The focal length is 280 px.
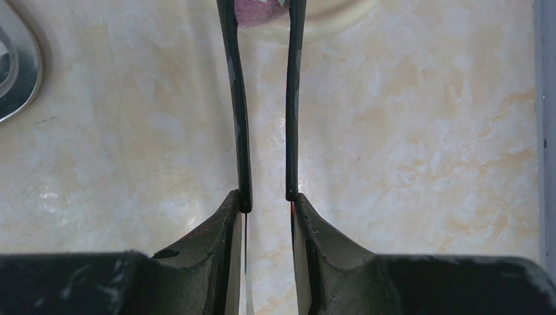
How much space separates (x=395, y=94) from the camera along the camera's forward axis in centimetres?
21.6

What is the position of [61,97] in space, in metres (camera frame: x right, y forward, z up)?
(-0.137, 0.177, 0.039)

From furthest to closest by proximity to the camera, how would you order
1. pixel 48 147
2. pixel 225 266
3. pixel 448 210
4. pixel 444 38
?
pixel 448 210
pixel 444 38
pixel 48 147
pixel 225 266

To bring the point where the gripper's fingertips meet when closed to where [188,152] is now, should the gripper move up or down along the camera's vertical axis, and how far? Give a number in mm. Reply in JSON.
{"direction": "up", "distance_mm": 25}

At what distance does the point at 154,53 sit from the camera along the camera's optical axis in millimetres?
182

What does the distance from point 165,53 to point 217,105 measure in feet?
0.151

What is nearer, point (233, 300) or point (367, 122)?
point (233, 300)

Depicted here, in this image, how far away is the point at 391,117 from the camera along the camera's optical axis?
219mm

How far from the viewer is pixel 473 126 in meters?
0.233

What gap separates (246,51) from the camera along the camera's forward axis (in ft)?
0.629

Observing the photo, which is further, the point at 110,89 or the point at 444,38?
the point at 444,38

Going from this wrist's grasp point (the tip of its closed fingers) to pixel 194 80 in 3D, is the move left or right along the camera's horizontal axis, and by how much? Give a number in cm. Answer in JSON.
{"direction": "left", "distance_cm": 5.2}

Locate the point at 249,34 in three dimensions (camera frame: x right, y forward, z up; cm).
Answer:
(-1.9, 18.9, 8.4)

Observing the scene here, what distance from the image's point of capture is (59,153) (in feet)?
0.599

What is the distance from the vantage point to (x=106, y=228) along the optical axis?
0.642 feet

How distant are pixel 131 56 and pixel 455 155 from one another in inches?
10.06

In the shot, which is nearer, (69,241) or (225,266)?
(225,266)

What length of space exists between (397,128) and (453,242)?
0.120m

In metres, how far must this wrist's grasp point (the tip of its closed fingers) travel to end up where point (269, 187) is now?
0.062

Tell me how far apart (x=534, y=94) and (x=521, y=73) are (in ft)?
0.077

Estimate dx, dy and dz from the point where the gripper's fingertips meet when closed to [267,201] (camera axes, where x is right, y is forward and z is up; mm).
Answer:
(-4, 64, -11)

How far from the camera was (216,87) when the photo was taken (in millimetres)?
192

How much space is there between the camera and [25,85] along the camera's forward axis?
6.47 inches

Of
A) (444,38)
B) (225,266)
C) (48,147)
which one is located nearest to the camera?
(225,266)

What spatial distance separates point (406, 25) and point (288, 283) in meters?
0.218

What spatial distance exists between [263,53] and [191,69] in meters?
0.050

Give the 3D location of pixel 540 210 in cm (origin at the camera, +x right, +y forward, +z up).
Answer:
(24.4, 26.1, -4.8)
